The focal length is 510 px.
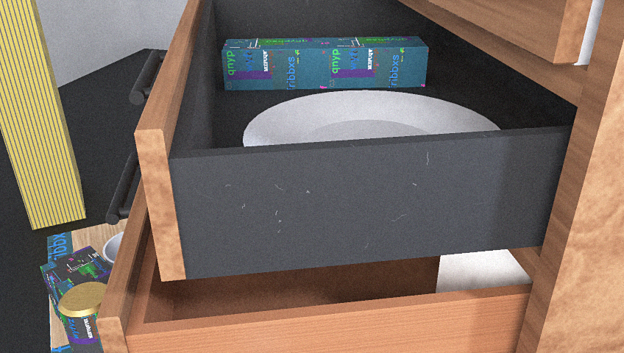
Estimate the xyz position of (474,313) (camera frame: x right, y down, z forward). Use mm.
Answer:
(96, 81, 302)

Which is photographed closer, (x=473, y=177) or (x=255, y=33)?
(x=473, y=177)

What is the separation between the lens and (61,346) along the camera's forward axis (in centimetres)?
64.7

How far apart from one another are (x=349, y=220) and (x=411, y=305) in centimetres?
7.2

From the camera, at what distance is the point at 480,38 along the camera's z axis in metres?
0.324

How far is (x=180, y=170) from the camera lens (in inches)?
9.15

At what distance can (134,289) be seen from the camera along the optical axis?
0.986 feet

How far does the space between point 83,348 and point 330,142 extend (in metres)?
0.423

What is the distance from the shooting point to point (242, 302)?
15.36 inches

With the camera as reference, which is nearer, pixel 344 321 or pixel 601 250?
pixel 601 250

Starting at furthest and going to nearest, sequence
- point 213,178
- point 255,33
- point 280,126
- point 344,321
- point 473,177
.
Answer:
1. point 255,33
2. point 280,126
3. point 344,321
4. point 473,177
5. point 213,178

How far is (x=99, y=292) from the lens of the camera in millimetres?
536

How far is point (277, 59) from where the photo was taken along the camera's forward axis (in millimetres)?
496

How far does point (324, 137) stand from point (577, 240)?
0.660 feet

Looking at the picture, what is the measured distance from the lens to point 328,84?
51.0 centimetres

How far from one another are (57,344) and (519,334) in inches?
22.47

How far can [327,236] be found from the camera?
0.261 m

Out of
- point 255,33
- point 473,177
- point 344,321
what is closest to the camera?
point 473,177

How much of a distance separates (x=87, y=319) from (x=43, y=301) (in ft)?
4.154

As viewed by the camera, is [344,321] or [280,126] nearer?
[344,321]

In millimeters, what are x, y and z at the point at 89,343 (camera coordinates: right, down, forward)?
(-228, 171, 527)

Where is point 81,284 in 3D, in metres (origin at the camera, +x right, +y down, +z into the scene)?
(-0.245, 0.115, 0.546)

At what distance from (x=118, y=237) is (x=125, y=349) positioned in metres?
0.481
